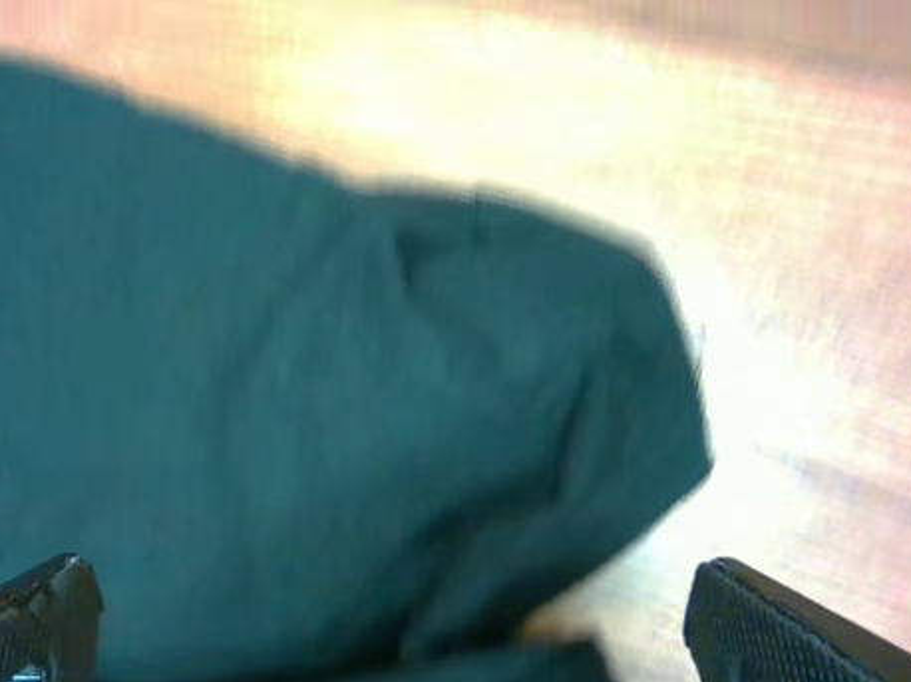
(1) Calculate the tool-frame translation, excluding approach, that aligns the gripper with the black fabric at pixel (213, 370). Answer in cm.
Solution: 7.7cm to the left, 5.0cm down
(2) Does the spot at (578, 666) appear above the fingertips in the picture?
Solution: no
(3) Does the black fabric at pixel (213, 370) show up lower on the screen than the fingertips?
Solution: no
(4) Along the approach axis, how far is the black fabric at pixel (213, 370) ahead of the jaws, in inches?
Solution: 6.9in
